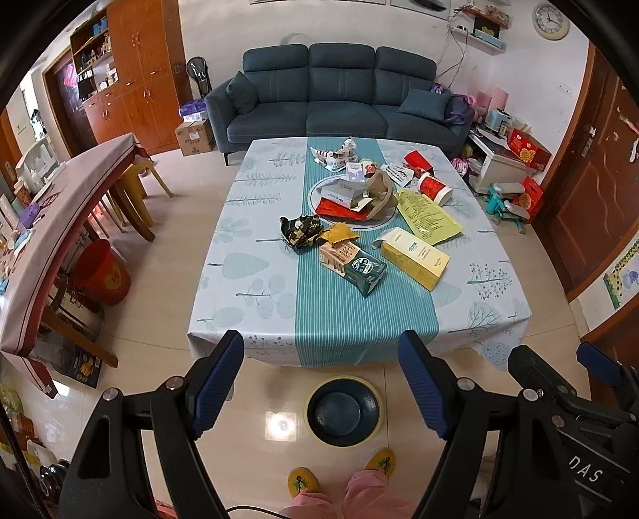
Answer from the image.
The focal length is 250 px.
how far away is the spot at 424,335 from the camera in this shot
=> approximately 355 millimetres
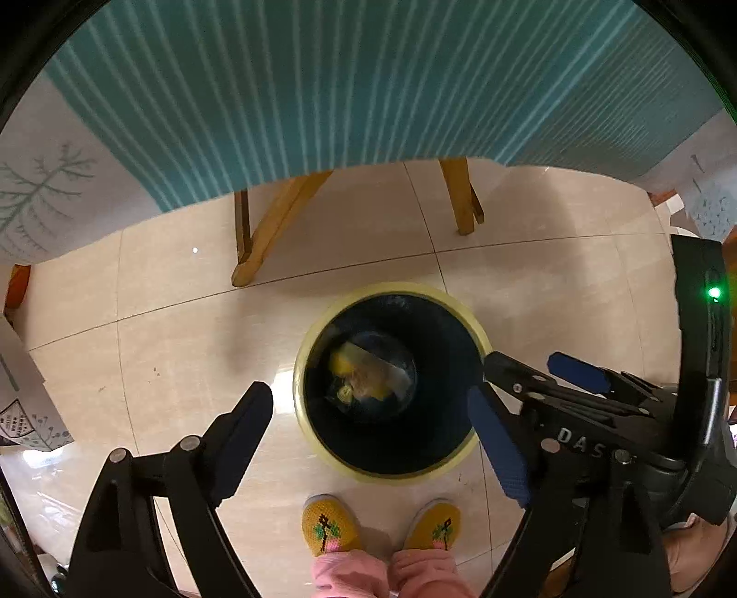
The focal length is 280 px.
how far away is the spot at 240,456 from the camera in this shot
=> approximately 86 millimetres
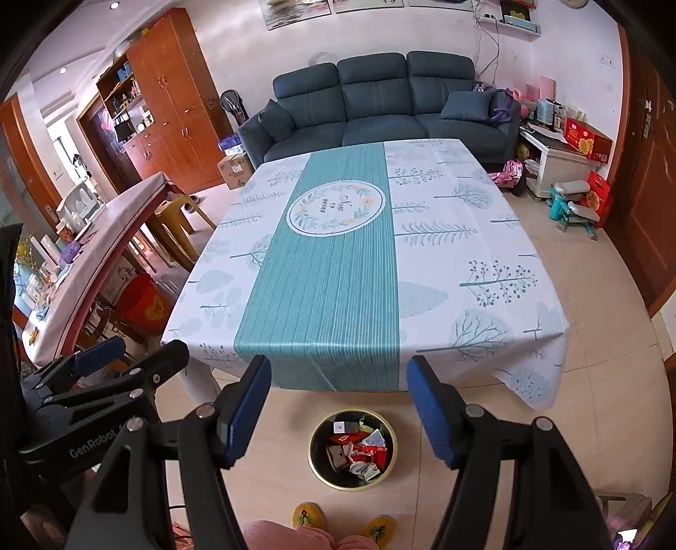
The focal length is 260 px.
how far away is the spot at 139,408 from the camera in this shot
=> approximately 75 millimetres
